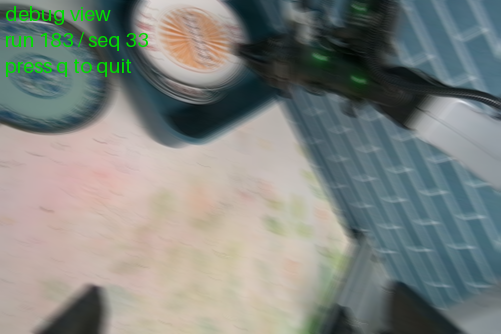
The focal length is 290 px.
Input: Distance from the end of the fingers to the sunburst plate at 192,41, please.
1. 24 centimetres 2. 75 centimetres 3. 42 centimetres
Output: 3
